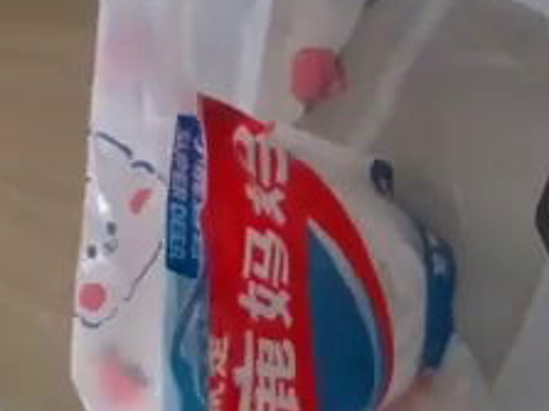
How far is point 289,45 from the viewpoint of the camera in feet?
1.046

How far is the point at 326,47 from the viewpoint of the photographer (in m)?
0.335

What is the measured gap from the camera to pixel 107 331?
0.307 m

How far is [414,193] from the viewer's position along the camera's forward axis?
1.063 ft

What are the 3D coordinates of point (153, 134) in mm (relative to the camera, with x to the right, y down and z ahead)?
(-42, -25, 278)

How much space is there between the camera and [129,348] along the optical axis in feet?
1.012

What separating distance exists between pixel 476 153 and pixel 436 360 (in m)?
0.078

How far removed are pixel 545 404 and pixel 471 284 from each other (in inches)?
1.90

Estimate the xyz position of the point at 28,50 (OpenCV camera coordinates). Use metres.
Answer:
(-0.155, -0.098, 0.494)

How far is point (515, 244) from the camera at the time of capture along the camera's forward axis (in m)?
0.298

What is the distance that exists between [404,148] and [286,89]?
5.2 centimetres

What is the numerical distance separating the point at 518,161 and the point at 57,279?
26.9cm

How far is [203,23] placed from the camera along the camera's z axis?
10.52 inches

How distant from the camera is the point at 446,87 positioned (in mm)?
319

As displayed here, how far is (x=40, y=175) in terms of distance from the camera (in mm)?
476

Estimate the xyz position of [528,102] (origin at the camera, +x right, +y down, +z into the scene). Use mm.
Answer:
(87, -36, 299)
